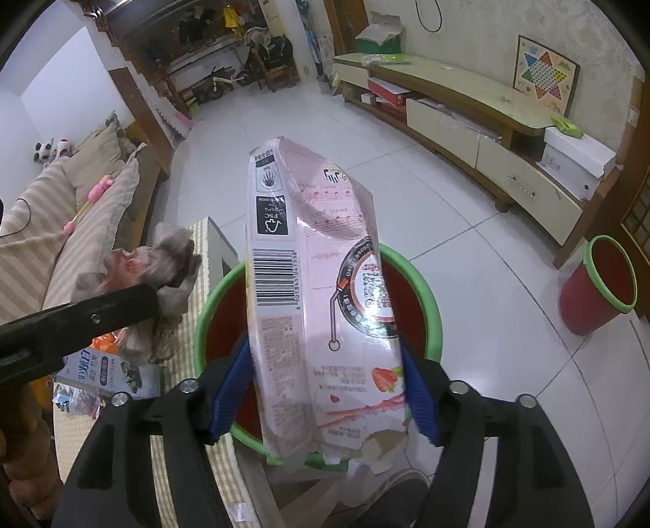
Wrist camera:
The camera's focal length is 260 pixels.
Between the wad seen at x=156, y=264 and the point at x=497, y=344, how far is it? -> ~0.765 metres
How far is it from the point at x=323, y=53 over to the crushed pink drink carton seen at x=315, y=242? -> ~2.975 metres
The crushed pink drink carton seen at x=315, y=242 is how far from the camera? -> ~0.098 metres
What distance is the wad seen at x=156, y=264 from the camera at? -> ~0.149 metres
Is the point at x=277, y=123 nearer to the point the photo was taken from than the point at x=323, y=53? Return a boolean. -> true
